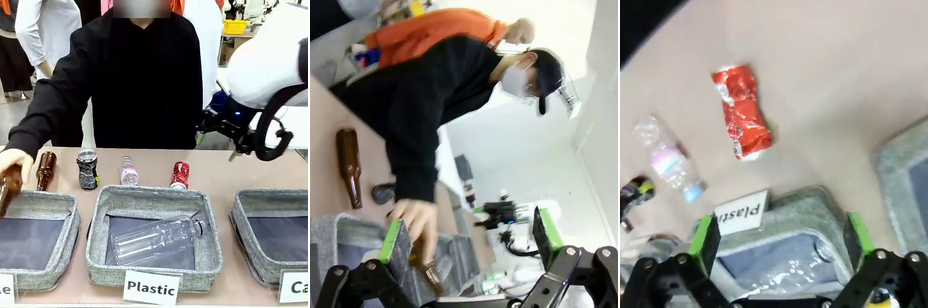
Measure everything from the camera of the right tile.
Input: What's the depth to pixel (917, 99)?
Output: about 26.0 cm
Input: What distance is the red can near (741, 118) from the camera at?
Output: about 29.9 cm
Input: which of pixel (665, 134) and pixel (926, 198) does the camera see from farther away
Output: pixel (665, 134)
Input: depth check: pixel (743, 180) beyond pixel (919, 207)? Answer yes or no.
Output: yes
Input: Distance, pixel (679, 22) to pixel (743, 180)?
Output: about 29.0 cm
